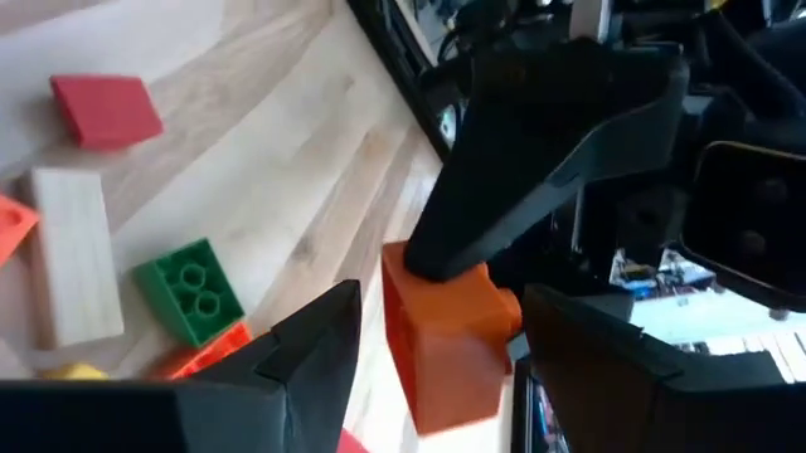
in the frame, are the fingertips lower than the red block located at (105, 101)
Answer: yes
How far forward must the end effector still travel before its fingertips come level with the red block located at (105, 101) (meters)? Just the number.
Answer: 0.101
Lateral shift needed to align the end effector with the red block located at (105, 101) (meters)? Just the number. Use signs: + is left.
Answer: 0.153
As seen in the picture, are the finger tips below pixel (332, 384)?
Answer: no
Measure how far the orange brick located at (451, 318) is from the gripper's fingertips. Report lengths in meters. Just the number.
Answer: 0.027
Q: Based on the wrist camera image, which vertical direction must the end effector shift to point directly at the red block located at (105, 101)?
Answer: up
